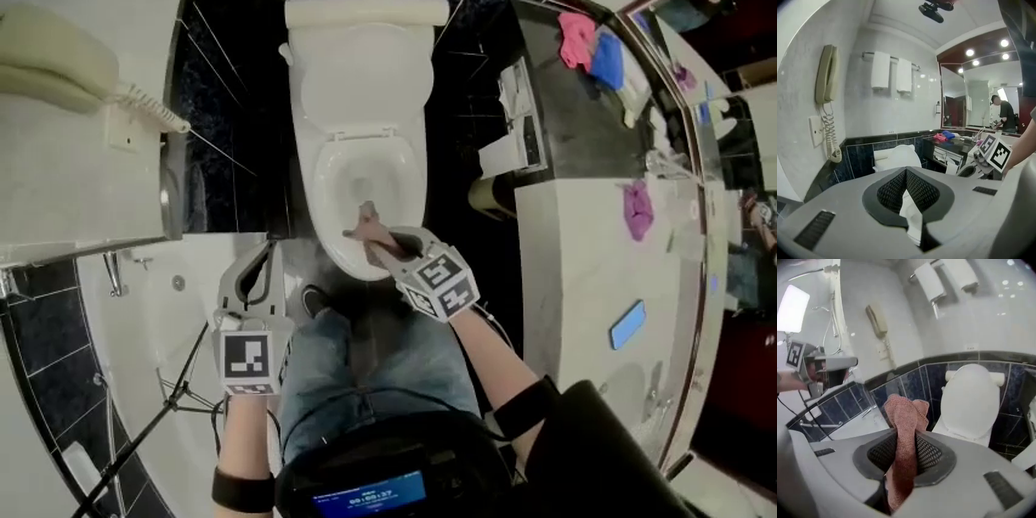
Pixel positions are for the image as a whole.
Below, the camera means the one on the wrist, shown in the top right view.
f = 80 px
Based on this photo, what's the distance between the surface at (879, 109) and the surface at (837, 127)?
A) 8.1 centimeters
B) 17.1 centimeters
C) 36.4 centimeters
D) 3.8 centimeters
C
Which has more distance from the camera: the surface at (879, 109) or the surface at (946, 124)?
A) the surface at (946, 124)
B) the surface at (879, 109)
A
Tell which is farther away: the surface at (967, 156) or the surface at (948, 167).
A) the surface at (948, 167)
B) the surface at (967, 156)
A
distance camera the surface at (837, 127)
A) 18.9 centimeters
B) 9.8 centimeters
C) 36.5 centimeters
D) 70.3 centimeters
C
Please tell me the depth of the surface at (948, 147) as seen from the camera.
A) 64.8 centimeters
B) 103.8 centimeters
A
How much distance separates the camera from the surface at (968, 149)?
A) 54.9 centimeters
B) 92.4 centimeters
A
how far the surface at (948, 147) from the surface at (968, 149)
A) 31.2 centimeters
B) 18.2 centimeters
B
